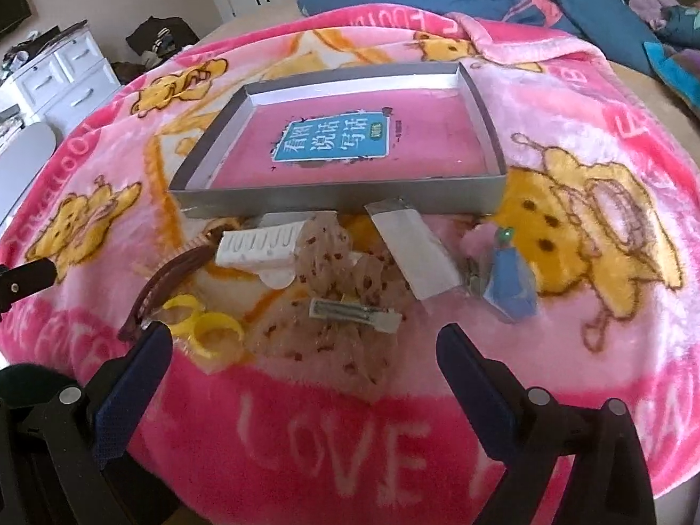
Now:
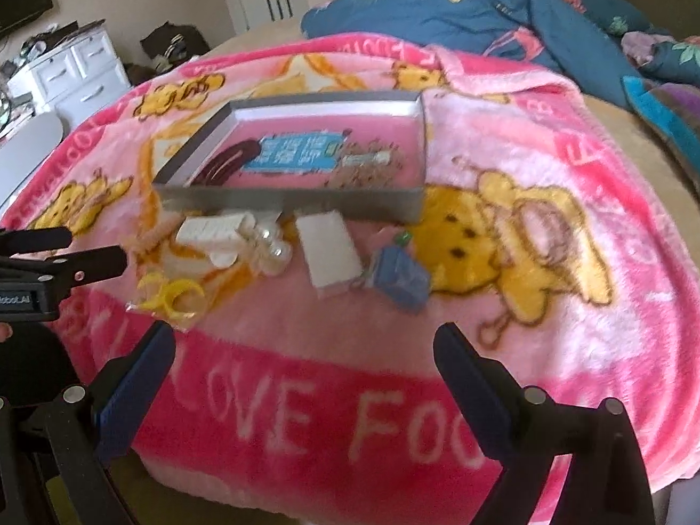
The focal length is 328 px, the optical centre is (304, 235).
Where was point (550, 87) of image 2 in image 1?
[578, 54]
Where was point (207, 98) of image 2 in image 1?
[212, 86]
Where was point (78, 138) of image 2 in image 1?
[72, 145]
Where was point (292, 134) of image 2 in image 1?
[324, 116]
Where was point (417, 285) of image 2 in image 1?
[530, 290]
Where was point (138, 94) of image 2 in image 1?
[134, 89]
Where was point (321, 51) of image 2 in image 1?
[332, 26]
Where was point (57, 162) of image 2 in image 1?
[53, 174]
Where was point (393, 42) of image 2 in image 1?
[411, 11]
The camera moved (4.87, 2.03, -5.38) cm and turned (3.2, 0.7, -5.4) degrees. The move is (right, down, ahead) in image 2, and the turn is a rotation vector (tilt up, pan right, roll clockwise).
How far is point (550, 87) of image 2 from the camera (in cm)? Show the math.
Match in image 1: (578, 54)
Lens distortion: too large to triangulate
Depth: about 40.8 cm
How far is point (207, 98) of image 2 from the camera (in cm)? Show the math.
Match in image 1: (212, 86)
Lens distortion: too large to triangulate
Depth: about 64.0 cm
